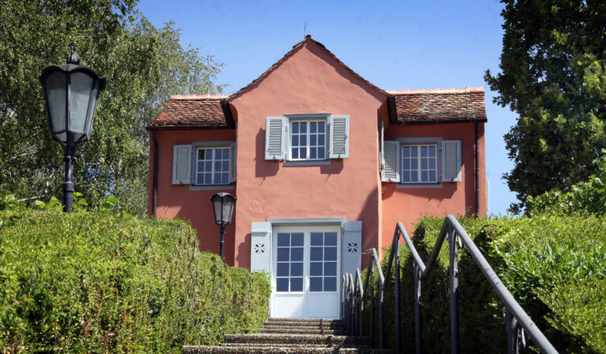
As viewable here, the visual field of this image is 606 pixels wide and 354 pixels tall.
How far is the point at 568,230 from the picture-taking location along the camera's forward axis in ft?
13.5

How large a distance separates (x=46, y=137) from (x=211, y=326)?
11.6 meters

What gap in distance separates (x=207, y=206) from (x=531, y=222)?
1362cm

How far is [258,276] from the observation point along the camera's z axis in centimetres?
1373

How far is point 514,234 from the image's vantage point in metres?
3.81

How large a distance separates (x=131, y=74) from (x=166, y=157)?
2776 millimetres

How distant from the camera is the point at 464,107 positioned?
17.5m

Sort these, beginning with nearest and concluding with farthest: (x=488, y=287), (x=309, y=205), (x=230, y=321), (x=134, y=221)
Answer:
(x=488, y=287) < (x=134, y=221) < (x=230, y=321) < (x=309, y=205)

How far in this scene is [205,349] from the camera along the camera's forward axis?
5.84m

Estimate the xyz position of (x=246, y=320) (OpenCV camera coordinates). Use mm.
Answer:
(-802, 2036, 10219)

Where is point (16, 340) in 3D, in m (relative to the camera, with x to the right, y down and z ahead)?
(-1.33, 0.76, 3.34)

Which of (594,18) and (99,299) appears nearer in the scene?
(99,299)

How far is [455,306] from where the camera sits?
4.04 metres

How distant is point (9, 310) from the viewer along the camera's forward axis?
10.7 ft

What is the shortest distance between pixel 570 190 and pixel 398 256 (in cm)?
1088

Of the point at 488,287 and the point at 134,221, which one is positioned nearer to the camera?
the point at 488,287

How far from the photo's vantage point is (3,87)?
1658cm

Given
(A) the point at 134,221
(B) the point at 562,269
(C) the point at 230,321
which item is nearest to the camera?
(B) the point at 562,269

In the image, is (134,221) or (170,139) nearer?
(134,221)

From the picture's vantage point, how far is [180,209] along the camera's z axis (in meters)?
17.6

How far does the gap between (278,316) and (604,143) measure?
8079mm

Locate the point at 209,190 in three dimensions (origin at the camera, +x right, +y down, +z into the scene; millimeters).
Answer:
(-2284, 318, 17562)

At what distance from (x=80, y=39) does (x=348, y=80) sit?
21.4ft
